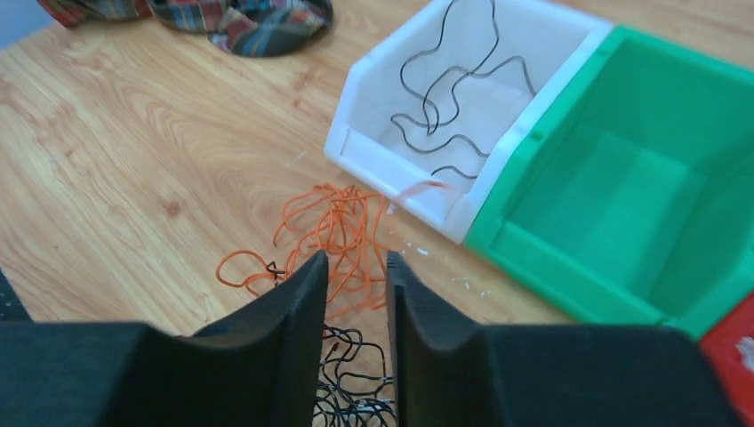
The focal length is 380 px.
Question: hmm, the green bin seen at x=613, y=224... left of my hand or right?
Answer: Right!

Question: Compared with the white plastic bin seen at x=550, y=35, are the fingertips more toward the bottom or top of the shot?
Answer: The fingertips are nearer the bottom of the shot than the white plastic bin seen at x=550, y=35.

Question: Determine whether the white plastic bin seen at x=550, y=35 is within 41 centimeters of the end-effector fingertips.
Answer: Yes.

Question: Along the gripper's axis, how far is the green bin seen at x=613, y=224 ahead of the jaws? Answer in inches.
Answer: Still 3.3 inches.

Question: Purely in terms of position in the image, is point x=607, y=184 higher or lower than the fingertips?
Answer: Point x=607, y=184 is higher in the image.

